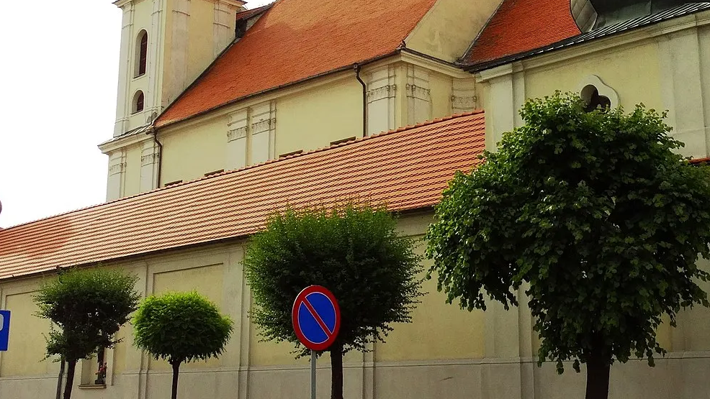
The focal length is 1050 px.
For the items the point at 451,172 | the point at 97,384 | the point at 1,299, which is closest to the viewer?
the point at 451,172

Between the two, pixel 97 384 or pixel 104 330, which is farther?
pixel 97 384

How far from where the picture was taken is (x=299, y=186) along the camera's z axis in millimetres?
26488

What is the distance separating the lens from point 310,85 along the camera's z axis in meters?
33.2

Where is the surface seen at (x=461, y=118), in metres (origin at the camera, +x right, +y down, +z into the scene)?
(2.40, -1.82, 23.48)

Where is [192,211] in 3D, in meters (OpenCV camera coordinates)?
(-4.49, 0.32, 29.36)

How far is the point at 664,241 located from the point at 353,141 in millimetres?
12879

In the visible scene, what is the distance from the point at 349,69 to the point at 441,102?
2966 millimetres

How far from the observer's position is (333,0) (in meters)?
37.7

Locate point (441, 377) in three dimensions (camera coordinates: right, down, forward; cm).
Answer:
(168, 340, 2032)

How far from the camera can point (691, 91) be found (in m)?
17.6

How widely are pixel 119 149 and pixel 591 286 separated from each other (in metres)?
31.8

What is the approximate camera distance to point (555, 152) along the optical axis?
14994 mm

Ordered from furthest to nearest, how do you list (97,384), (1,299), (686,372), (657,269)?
(1,299)
(97,384)
(686,372)
(657,269)

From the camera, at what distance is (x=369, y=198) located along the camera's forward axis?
2094 centimetres

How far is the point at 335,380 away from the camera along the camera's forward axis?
1815 centimetres

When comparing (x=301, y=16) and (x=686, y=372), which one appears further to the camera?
(x=301, y=16)

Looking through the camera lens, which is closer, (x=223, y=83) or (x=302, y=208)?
(x=302, y=208)

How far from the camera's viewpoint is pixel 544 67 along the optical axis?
19.9 metres

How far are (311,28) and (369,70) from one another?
21.4ft

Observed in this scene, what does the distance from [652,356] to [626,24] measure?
238 inches

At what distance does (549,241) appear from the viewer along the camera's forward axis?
47.8ft

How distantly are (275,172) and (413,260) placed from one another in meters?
10.0
